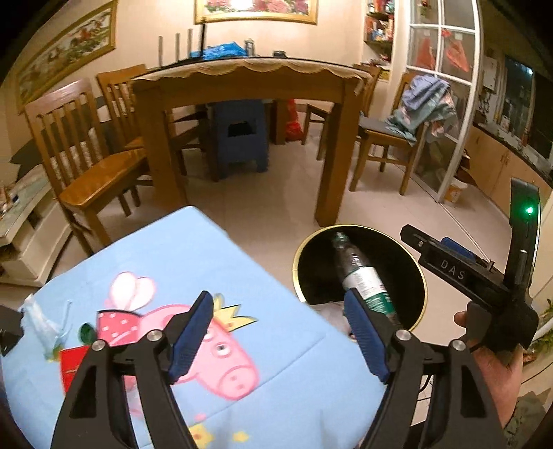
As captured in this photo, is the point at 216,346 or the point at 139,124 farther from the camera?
the point at 139,124

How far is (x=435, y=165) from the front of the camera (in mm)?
1290

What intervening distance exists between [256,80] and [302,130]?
155.7cm

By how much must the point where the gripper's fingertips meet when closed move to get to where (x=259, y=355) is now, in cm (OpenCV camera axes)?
(-1.9, 9.0, 7.1)

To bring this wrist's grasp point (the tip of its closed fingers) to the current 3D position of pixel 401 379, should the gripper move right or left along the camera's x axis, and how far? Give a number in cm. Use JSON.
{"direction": "right", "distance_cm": 3.9}

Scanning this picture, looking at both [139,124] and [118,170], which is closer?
[139,124]

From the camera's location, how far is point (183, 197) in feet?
2.763

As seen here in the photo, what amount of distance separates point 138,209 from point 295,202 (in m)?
0.986

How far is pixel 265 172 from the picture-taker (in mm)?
1463

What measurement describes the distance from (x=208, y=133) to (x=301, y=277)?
1224 millimetres

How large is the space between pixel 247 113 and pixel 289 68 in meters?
0.718

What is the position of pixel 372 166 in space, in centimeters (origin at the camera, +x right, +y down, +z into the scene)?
(81.2, -61.8, 161.6)

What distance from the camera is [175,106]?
20.98 inches

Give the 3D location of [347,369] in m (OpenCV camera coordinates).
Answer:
(0.076, 0.141, 0.188)

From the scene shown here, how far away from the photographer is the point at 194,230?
0.338 m

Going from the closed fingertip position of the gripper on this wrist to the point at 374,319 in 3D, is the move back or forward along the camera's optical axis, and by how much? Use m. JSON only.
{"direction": "back", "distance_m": 0.050}

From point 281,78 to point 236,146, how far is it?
77.2cm

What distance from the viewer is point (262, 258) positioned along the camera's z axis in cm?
90.9

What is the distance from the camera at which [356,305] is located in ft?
0.313

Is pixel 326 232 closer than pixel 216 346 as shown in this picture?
No

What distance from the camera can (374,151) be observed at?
1759 millimetres

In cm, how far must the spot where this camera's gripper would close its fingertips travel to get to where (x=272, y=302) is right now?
12.9

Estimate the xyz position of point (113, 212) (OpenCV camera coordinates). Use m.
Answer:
(-1.092, -0.176, 1.094)

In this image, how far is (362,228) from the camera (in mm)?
397

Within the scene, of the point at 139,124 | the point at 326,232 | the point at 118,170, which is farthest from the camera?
the point at 118,170

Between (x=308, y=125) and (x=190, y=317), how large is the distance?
6.682 ft

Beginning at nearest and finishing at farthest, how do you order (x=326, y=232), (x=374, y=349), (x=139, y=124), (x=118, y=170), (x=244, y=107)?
(x=374, y=349) → (x=326, y=232) → (x=139, y=124) → (x=118, y=170) → (x=244, y=107)
